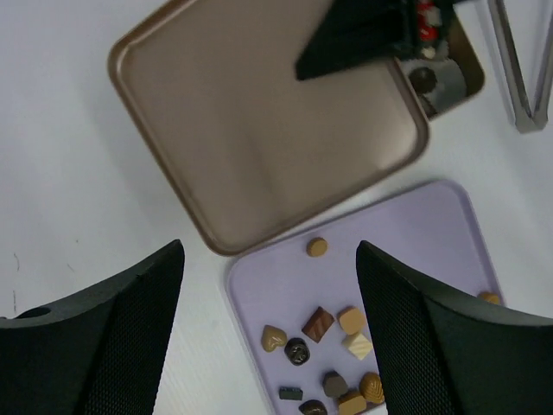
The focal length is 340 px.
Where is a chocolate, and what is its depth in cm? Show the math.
Position in the image: (296, 349)
Edge pixels: (291, 339), (303, 363)
Size in pixels = √((303 − 291)² + (363 − 339)²) = 27 px
Actual size ≈ 3.0 cm
Distance = focal length × actual size / size in pixels = 340 × 3.0 / 27 = 37.8 cm
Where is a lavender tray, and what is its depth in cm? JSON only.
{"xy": [427, 226], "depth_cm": 40.8}
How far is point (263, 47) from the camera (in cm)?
24.9
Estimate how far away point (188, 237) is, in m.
0.377
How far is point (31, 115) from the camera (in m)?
0.360
